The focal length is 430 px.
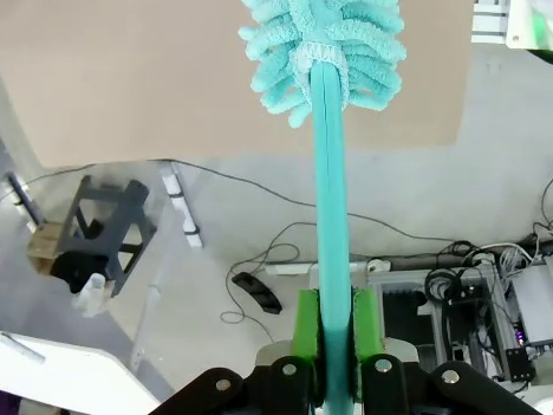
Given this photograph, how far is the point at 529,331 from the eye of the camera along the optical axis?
5.279ft

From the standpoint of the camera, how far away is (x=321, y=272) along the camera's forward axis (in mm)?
131

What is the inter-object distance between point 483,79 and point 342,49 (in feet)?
4.536

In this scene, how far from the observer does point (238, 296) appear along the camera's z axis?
7.636ft

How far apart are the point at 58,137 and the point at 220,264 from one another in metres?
1.638

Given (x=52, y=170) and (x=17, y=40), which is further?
(x=52, y=170)

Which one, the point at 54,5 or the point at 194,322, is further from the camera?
the point at 194,322

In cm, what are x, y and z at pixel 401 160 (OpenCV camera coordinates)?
(46.9, -17.8, 156.6)

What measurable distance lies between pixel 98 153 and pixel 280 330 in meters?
2.155

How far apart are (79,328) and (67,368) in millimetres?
1985

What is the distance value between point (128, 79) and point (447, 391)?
494mm

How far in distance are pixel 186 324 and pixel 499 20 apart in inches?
99.21

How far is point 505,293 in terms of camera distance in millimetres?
1815

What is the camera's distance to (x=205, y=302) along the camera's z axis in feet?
7.953

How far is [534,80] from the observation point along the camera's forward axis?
1251 mm

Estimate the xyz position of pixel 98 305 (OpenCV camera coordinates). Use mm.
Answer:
(-699, 382, 1555)

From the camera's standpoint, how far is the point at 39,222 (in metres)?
2.160

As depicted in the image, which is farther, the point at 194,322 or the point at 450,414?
the point at 194,322

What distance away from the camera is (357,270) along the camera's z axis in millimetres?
1989

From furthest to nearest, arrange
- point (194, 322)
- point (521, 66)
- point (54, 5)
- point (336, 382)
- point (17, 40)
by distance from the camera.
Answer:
point (194, 322)
point (521, 66)
point (17, 40)
point (54, 5)
point (336, 382)

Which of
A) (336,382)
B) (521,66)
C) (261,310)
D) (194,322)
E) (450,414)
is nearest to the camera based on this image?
(450,414)

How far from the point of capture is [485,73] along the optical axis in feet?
4.167

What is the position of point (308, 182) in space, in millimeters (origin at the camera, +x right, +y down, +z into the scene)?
(129, -99, 1706)
